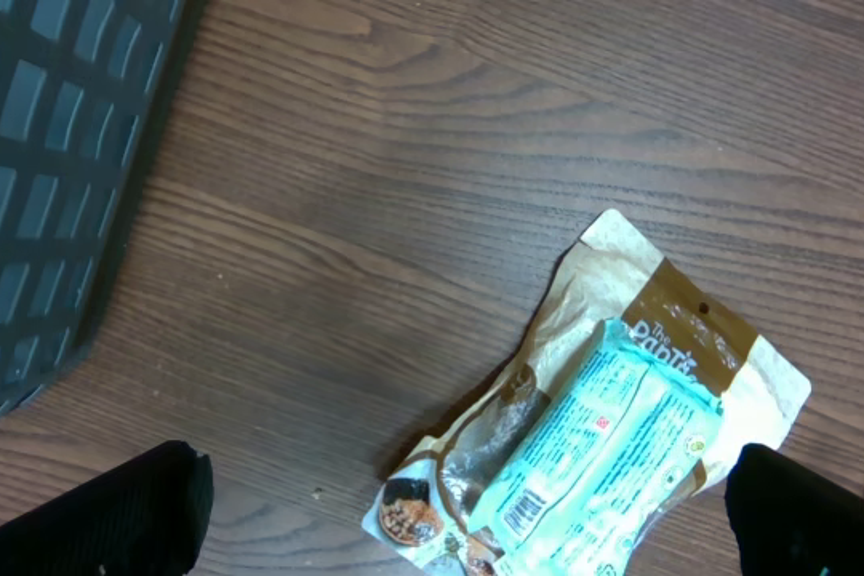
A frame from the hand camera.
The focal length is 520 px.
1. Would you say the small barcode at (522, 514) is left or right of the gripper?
right
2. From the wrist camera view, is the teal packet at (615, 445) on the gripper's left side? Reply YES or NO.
NO
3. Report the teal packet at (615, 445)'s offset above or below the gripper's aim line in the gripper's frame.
107 mm down
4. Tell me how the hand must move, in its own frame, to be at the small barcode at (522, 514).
36 mm right / 140 mm down / 110 mm forward
